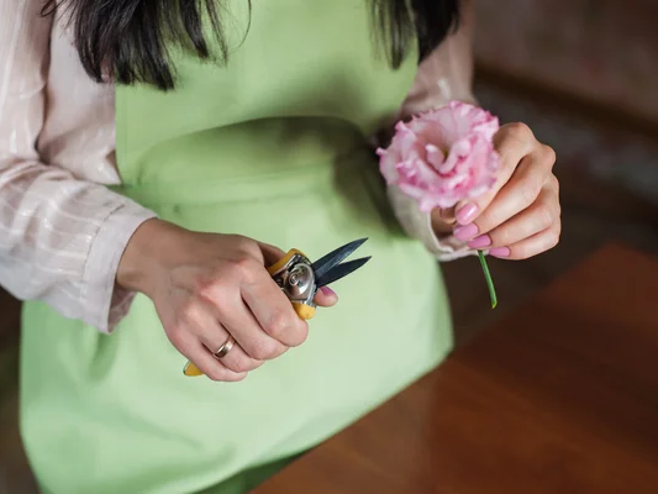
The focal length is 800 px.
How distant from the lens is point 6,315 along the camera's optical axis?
1.58 m

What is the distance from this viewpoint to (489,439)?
2.22ft

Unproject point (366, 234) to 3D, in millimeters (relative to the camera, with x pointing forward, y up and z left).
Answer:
(802, 13, -37)

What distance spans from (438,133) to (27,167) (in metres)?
0.36

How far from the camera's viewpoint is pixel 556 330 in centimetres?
82

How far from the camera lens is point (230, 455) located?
735 millimetres

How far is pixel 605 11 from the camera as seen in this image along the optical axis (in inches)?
71.6

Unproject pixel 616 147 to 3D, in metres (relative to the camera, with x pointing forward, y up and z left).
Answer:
(1.92, 0.24, -0.69)

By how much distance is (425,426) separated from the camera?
2.26 ft

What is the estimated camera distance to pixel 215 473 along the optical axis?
2.39ft

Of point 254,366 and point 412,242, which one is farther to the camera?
point 412,242

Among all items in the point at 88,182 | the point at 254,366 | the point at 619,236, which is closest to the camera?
the point at 254,366

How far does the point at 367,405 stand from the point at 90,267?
12.9 inches

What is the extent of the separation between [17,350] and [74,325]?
0.84 meters

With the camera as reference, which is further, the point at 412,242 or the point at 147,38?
the point at 412,242

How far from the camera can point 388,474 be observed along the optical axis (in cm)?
64

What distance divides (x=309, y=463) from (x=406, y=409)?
0.11 meters

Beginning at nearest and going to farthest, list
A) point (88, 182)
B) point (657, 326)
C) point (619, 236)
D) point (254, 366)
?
1. point (254, 366)
2. point (88, 182)
3. point (657, 326)
4. point (619, 236)

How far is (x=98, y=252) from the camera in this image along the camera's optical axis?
0.63 m

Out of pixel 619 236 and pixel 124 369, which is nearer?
pixel 124 369

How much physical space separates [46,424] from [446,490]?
1.21ft

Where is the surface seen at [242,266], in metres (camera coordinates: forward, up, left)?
(0.53, -0.01, 0.06)

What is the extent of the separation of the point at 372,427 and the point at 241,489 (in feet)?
0.52
